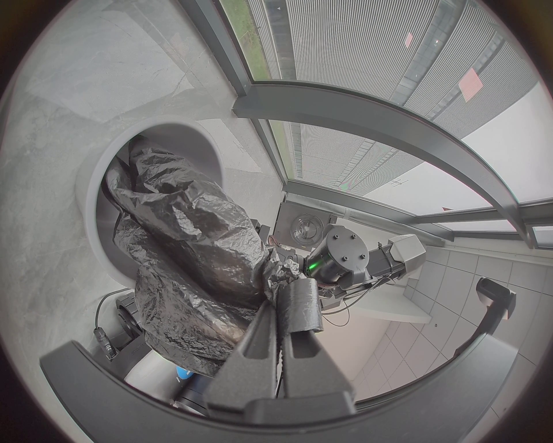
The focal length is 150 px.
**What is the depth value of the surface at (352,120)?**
About 42.5 centimeters

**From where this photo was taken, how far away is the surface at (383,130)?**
About 40.7 centimeters

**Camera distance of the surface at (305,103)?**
About 44.9 centimeters

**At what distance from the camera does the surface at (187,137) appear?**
About 15.9 centimeters

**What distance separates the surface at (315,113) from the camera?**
About 44.4 centimeters

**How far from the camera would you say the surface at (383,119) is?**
About 40.4 centimeters

